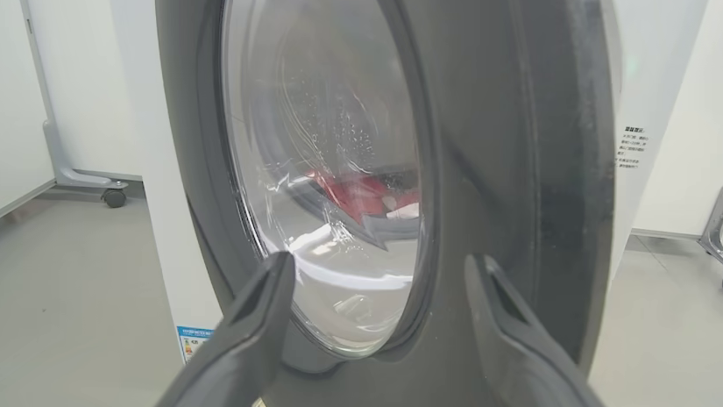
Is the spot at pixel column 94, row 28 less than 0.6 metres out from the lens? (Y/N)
N
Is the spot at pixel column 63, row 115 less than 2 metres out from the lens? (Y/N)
Y
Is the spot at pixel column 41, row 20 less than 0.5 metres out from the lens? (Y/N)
N
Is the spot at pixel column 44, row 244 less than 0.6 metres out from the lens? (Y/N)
N
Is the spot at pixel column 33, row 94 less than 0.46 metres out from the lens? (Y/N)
N
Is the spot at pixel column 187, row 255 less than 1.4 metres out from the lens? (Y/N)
Y
